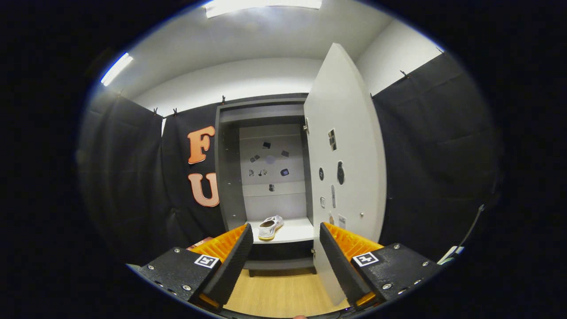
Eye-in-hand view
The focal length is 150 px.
Looking through the camera, the point at (307,254) is about sixty centimetres away.
Between the point at (254,82) and the point at (169,173), the nearer to the camera turns out to be the point at (169,173).
Of the point at (273,75) and the point at (264,224), the one nearer the lens is the point at (264,224).
The scene depth at the point at (278,61) is one hundred thirty-nine centimetres.
